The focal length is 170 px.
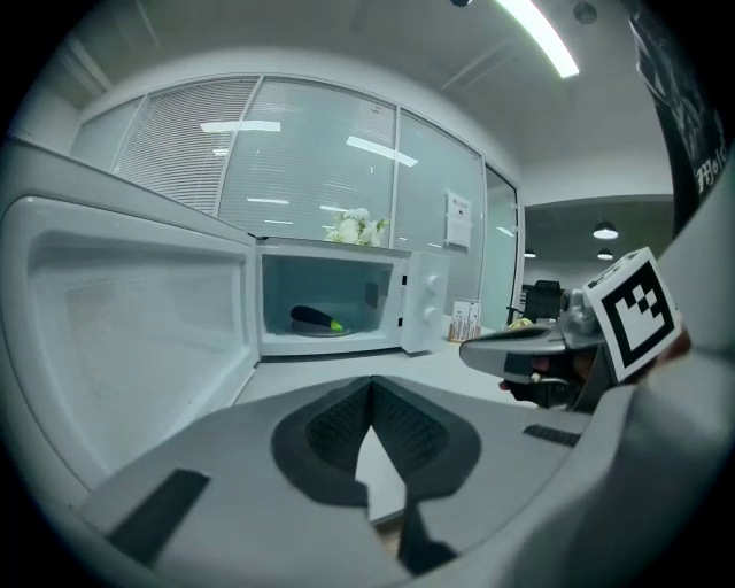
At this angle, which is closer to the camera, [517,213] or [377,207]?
[377,207]

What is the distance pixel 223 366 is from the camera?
7.34 inches

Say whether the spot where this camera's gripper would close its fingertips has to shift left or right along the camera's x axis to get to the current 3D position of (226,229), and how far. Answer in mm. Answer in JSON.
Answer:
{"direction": "left", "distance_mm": 189}

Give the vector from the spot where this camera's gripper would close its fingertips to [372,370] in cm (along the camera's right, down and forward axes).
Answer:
(-0.1, 10.6, 23.3)

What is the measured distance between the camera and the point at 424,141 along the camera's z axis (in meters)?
1.122

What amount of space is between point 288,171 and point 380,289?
938mm

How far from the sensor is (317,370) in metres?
0.323

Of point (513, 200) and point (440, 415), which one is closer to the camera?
point (440, 415)

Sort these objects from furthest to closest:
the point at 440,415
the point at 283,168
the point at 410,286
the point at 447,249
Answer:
the point at 447,249 > the point at 283,168 > the point at 410,286 > the point at 440,415

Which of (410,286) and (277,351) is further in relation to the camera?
(410,286)

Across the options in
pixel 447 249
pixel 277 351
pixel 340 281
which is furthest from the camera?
pixel 447 249

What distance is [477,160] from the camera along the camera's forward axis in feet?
4.529

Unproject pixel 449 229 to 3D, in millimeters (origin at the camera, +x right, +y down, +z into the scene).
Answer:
(667, -539, 1322)

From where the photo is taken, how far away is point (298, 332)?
391 millimetres

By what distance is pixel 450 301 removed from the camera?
144.4 cm

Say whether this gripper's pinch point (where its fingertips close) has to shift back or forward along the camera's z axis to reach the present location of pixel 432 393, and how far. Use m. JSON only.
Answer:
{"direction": "back", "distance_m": 0.028}

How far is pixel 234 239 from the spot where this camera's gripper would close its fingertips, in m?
0.252

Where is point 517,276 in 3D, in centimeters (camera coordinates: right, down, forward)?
(201.3, -23.8, 193.9)

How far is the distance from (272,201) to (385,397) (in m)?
1.089

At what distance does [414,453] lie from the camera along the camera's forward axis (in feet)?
0.215

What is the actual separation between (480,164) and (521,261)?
1.403 meters

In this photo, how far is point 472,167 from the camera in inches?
53.53

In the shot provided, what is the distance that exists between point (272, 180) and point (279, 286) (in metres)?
0.721

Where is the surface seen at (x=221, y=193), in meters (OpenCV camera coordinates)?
(-0.828, -0.560, 0.710)

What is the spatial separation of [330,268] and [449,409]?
586mm

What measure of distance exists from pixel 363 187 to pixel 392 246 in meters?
0.428

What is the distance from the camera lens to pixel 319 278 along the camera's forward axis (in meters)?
0.598
